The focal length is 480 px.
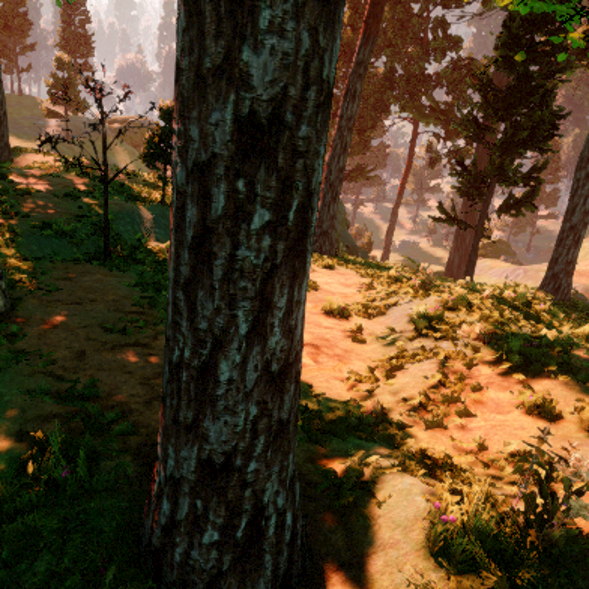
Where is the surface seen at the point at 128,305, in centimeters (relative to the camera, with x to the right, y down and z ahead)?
(-317, 20, 890)

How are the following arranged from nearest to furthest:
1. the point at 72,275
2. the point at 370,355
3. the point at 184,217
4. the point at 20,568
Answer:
the point at 184,217, the point at 20,568, the point at 370,355, the point at 72,275

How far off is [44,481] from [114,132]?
59.5m

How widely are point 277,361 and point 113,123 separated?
63.0 m

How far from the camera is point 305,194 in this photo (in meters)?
2.75

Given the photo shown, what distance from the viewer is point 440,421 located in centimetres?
619

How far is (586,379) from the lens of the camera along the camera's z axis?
6.96m

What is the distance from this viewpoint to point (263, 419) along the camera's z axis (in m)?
3.13

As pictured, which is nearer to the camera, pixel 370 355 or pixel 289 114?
pixel 289 114

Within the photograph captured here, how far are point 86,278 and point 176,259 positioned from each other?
323 inches

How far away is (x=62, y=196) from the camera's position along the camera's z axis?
14.3 m

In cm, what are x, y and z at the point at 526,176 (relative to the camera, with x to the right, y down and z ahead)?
(1121, -581, 2413)

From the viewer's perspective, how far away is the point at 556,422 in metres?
6.28

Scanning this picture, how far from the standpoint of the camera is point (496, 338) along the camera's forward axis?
8113 millimetres

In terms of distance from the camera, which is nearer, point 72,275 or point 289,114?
point 289,114

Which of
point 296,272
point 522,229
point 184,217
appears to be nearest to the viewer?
point 184,217

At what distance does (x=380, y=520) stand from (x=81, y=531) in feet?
8.34

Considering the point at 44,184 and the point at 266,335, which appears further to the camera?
the point at 44,184

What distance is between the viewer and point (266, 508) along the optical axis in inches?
132

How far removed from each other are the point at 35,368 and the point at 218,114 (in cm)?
536

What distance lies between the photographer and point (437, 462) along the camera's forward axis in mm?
5187

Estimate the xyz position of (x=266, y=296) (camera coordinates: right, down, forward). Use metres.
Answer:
(-0.17, 0.01, 2.85)

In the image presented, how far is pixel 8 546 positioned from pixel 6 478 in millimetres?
756
